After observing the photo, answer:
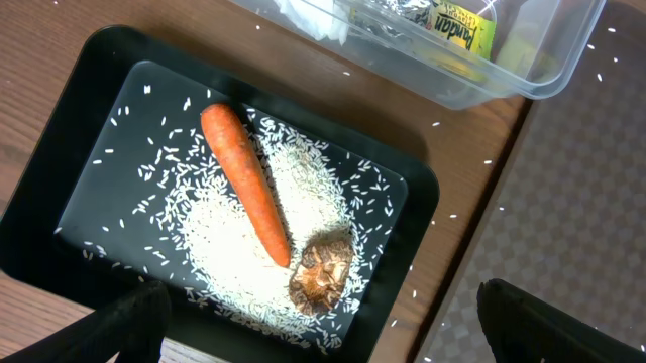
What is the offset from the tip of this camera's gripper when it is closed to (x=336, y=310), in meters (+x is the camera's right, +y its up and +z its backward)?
(0.011, -0.074, -0.180)

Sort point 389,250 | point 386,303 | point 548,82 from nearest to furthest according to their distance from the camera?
point 548,82 < point 386,303 < point 389,250

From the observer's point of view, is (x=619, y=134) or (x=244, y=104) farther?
(x=619, y=134)

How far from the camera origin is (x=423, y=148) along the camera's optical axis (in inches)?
11.17

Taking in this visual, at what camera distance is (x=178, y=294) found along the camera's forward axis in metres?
0.264

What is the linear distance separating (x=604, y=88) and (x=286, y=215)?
1.017 feet

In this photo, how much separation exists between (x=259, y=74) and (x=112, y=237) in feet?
0.579

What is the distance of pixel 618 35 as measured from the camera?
0.972ft

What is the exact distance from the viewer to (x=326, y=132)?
0.864 feet

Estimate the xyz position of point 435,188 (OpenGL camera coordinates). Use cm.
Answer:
(8.2, -0.4, -24.4)

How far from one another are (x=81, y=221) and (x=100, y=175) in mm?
39

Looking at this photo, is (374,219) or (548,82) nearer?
(548,82)

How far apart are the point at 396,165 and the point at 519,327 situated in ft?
0.637

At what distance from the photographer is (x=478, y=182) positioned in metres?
0.289

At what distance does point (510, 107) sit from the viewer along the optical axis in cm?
29.2

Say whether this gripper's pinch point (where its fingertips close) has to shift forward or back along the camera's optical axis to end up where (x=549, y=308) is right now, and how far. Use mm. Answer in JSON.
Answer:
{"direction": "back", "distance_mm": 21}

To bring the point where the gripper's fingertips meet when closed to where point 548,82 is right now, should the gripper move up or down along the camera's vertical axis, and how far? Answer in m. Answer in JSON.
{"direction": "up", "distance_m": 0.092}

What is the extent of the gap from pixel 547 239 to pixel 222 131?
11.50 inches

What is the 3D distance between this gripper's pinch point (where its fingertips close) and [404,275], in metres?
0.170

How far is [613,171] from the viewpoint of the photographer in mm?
298

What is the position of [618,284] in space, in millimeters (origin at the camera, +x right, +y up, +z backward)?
(269, -94, -298)

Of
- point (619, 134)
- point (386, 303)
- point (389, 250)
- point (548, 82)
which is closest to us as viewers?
point (548, 82)

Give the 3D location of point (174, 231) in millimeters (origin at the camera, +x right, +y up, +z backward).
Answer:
(-121, -39, -262)

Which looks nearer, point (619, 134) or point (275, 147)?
point (275, 147)

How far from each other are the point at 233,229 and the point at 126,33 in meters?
0.160

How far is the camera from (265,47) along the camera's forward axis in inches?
10.68

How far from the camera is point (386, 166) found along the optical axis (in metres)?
0.276
